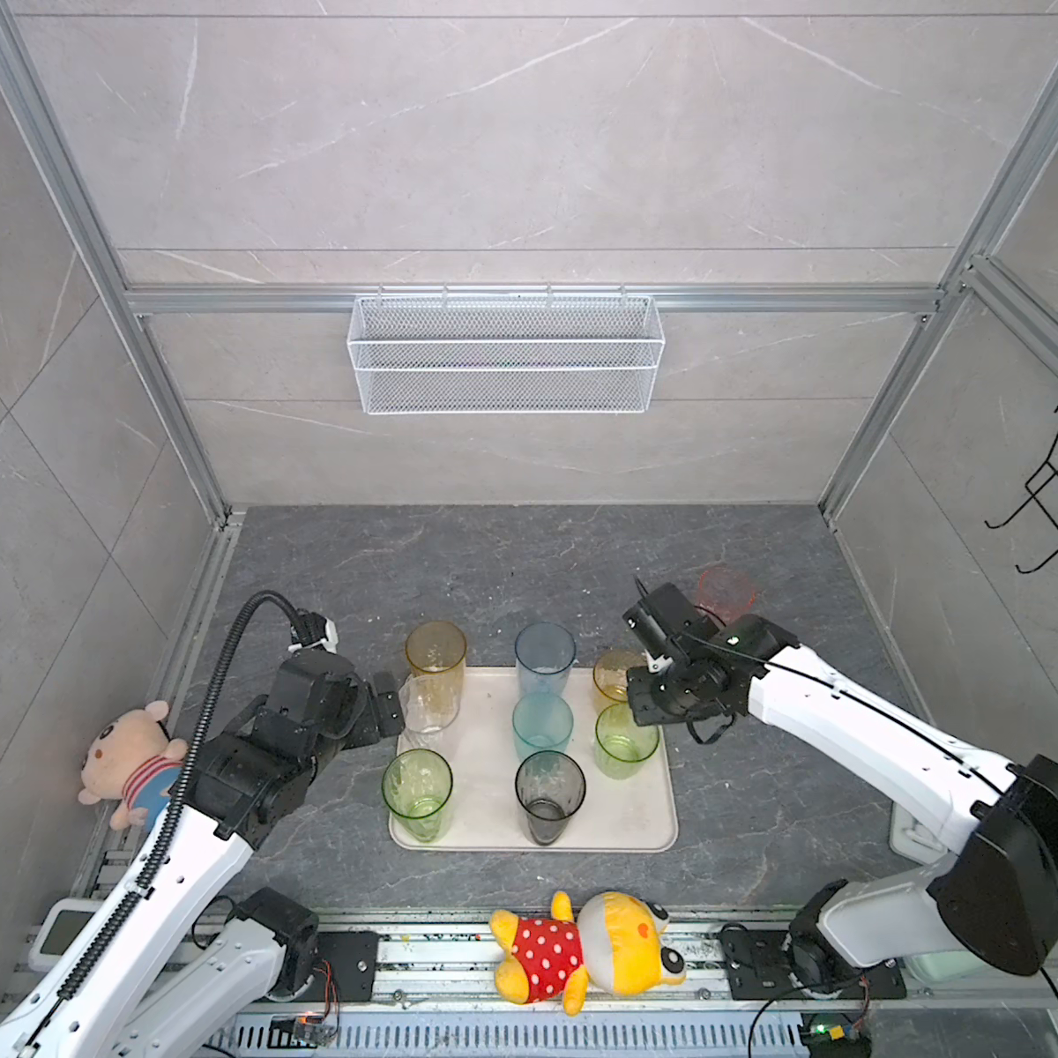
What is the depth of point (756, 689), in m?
0.551
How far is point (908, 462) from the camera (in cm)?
106.9
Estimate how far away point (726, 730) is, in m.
0.636
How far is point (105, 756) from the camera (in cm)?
84.5
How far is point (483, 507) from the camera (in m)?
1.242
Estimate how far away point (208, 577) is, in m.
1.164
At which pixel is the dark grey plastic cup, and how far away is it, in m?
(551, 787), 0.719 m
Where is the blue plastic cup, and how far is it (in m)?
(547, 648), 0.903 m
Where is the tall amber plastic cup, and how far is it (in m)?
(435, 674), 0.860 m
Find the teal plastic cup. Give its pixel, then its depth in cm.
(540, 720), 91.7 cm
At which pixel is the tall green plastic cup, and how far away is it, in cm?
(417, 794), 85.1 cm
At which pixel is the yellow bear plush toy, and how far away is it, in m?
(617, 942), 0.698 m
